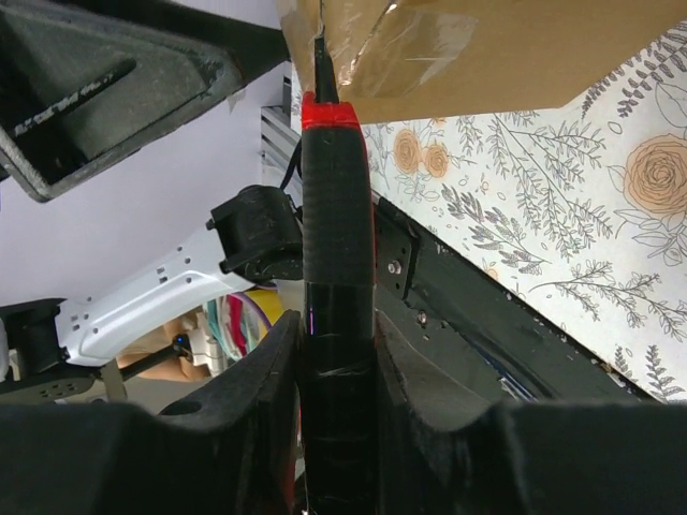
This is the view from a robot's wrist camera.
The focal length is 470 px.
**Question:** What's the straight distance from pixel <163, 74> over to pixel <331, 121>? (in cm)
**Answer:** Straight line: 8.8 cm.

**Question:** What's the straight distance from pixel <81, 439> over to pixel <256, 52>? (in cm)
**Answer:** Straight line: 23.3 cm.

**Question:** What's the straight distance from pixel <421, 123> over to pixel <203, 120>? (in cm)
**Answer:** Straight line: 41.3 cm.

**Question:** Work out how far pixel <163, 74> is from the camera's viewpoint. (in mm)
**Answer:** Its depth is about 160 mm.

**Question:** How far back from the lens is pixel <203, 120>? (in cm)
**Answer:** About 68.6 cm from the camera.

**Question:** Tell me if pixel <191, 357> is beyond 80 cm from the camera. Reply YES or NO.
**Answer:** YES

